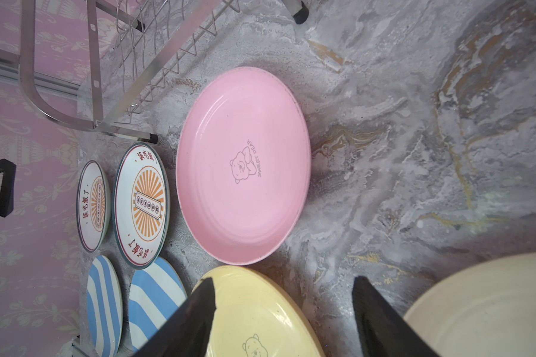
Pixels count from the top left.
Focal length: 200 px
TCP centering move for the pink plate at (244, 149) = left by 0.044 meters and up by 0.002 meters
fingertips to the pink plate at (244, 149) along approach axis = 0.172 meters
